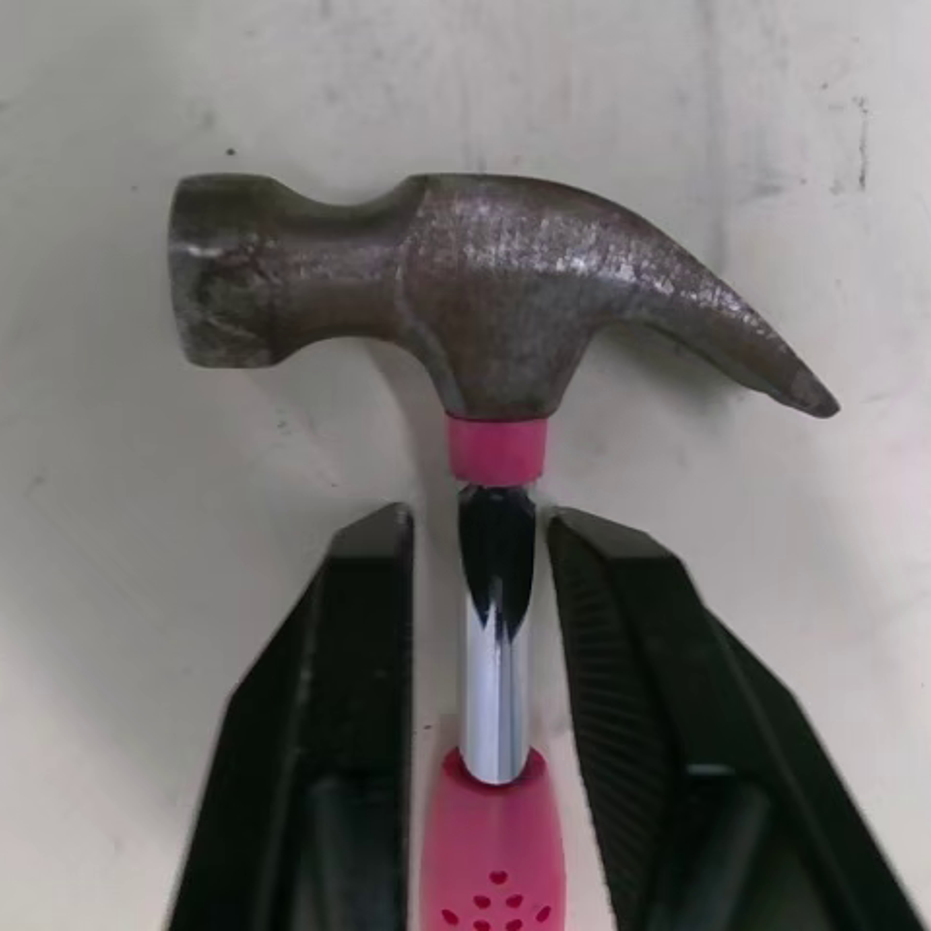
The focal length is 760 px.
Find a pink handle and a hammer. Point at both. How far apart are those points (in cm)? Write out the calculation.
Pink handle: at (491, 867), depth: about 10.7 cm
Hammer: at (491, 276), depth: about 7.6 cm
Gap across the image: about 7.6 cm
Depth gap = 10.7 - 7.6 = 3.1 cm
Distance = sqrt(gap across the image^2 + depth gap^2) = sqrt(7.6^2 + 3.1^2) = 8.2 cm
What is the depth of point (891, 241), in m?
0.092
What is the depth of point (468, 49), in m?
0.083
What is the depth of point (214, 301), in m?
0.077
